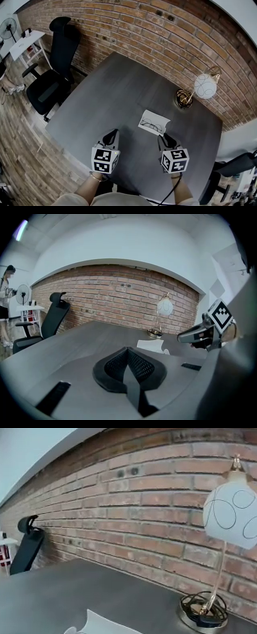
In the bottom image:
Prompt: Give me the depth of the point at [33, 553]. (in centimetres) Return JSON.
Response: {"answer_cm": 76.4}

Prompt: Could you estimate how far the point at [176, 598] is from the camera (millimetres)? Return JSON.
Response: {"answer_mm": 429}

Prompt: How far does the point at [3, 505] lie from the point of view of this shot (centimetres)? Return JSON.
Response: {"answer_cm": 222.0}

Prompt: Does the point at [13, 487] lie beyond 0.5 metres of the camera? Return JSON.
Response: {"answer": true}

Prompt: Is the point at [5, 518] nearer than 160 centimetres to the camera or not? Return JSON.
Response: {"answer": false}

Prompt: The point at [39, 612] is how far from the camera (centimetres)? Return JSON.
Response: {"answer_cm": 23.3}

